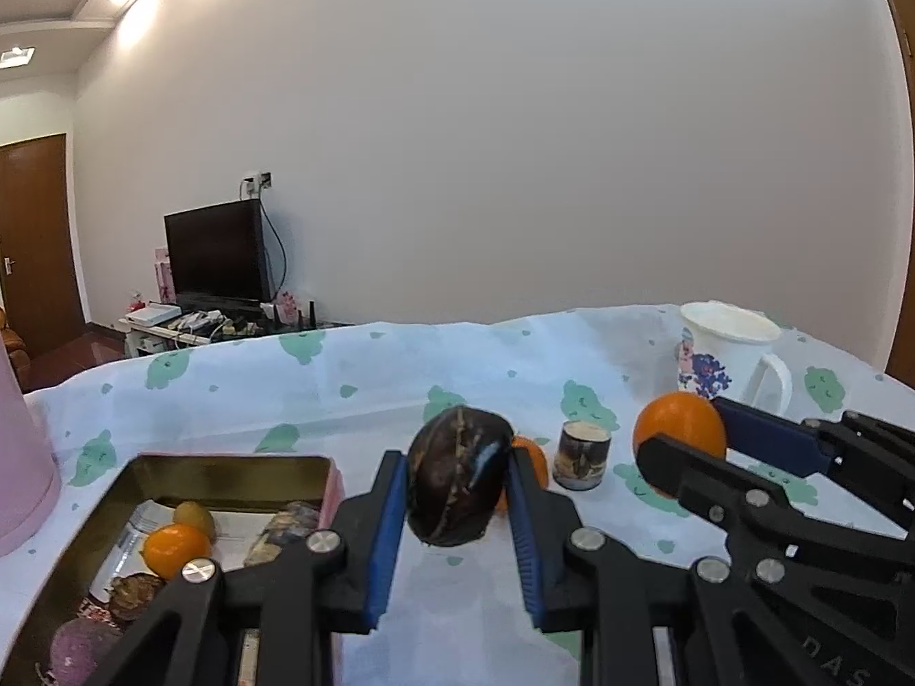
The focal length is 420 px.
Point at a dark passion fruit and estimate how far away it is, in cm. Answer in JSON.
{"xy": [459, 454], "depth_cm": 10.8}
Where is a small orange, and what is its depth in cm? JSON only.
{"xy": [169, 546], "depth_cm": 16.3}
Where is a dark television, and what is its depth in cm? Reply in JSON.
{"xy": [215, 244], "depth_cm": 160.6}
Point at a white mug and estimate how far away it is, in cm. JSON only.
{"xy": [725, 354], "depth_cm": 28.2}
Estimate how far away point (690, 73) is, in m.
0.895
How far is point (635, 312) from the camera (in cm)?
43.1
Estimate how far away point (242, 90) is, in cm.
145.0
